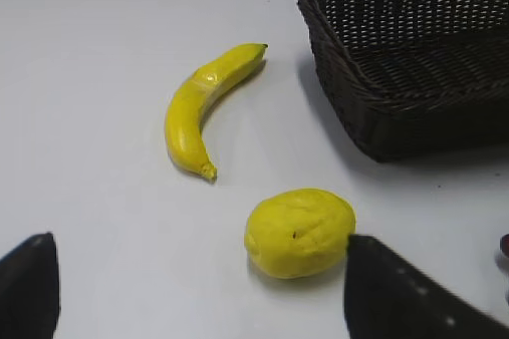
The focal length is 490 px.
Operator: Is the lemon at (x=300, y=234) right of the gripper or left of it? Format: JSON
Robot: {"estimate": "right"}
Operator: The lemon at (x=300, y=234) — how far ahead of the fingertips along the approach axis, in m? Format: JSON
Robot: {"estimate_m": 0.208}
